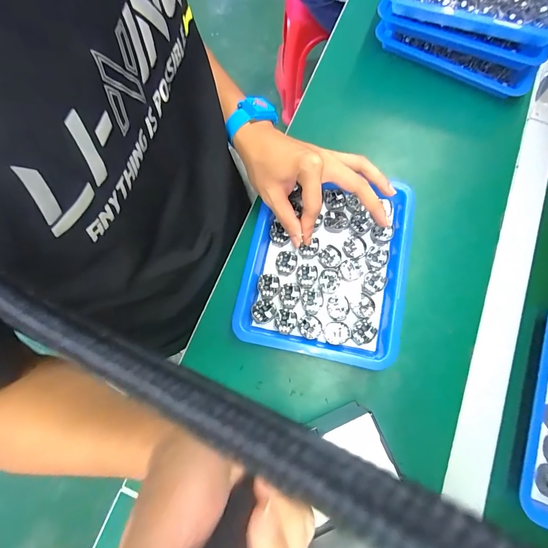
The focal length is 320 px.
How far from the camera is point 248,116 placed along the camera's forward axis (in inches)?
13.49

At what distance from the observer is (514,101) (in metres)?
0.422

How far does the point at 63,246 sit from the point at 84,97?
9.0 cm

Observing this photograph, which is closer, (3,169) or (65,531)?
(3,169)

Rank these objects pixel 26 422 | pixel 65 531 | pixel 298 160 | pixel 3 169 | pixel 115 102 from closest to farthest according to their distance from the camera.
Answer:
1. pixel 3 169
2. pixel 115 102
3. pixel 26 422
4. pixel 298 160
5. pixel 65 531

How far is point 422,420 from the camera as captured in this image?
12.57 inches

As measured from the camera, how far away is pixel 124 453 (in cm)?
20.6

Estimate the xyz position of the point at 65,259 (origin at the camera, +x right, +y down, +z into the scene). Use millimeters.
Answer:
(-136, -10, 212)

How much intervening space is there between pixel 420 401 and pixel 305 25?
1115 mm

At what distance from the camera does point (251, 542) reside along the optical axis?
142 millimetres

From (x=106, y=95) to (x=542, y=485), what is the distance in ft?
1.625

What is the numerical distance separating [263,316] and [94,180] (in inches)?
8.36

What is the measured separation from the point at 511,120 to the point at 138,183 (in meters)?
0.487

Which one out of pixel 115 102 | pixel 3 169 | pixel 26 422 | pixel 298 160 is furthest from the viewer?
pixel 298 160

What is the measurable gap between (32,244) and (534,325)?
46.3 cm

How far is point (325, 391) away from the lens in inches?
13.30

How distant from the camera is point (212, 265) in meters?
0.364

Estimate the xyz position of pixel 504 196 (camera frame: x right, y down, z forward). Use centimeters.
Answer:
(29.4, -9.8, 38.6)

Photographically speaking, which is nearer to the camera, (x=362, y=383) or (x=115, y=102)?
(x=115, y=102)

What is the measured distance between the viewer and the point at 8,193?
0.161 m

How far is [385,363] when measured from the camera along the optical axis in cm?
31.2

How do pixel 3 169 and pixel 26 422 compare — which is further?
pixel 26 422

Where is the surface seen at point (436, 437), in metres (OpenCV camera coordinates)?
(0.163, 0.163, 0.314)
